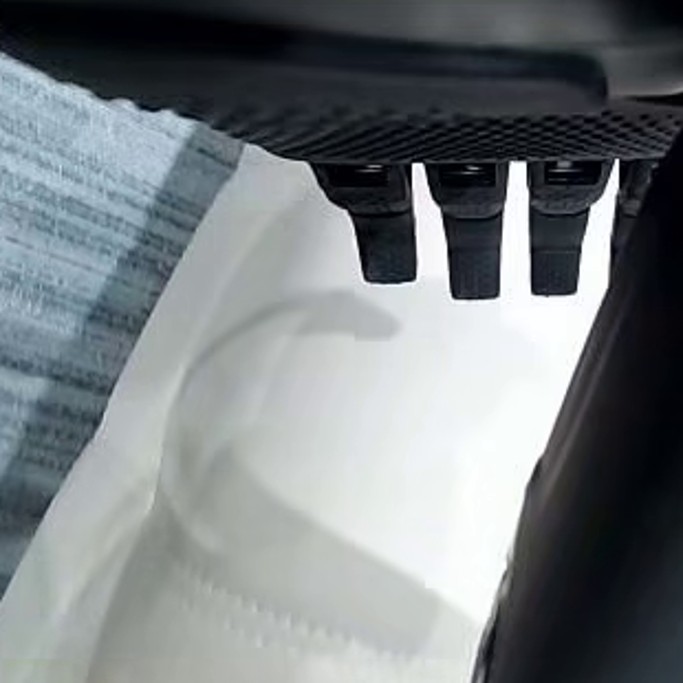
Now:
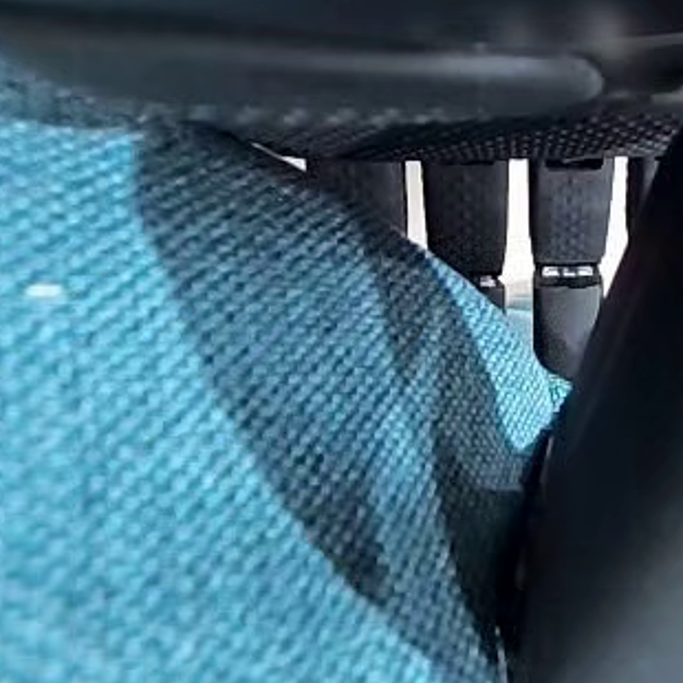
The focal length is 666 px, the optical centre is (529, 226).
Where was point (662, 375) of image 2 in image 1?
on the gripper
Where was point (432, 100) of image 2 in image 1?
on the gripper
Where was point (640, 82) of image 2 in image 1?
on the gripper
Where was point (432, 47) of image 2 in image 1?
on the gripper
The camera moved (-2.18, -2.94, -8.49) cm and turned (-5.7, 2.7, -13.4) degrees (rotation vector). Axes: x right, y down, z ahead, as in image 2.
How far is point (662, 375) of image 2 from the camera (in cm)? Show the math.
Match in image 1: it moves with the camera, so can't triangulate
Depth ≈ 6.6 cm
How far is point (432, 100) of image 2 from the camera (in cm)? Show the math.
Match in image 1: it moves with the camera, so can't triangulate
Depth ≈ 6.8 cm
